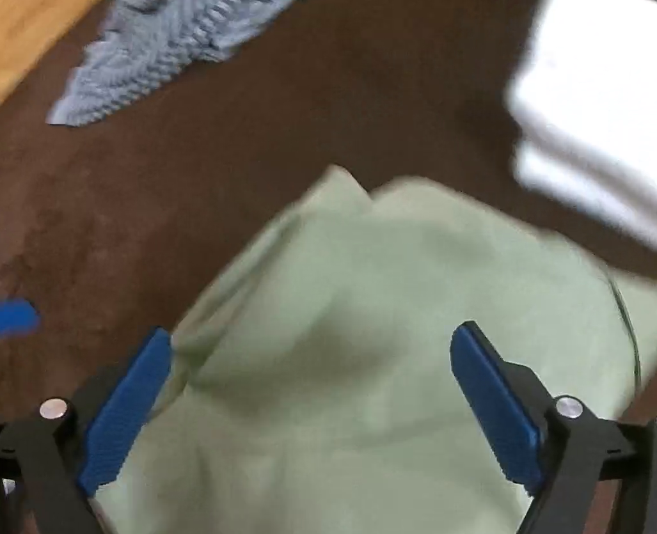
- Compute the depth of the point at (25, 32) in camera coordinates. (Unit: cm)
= 60.5
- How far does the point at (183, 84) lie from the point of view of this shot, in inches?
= 18.0
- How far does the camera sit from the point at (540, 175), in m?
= 0.278
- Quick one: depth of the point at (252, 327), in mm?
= 253
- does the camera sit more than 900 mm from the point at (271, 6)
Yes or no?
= No.
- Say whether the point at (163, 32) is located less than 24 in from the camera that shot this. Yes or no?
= Yes.
